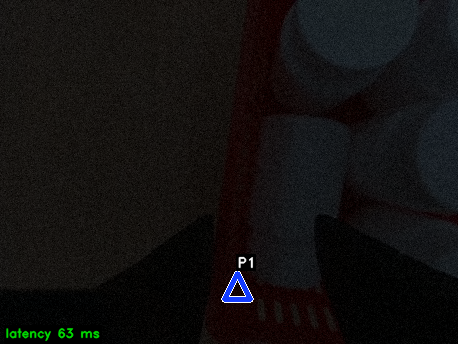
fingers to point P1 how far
I'd put it at 0.03 meters.
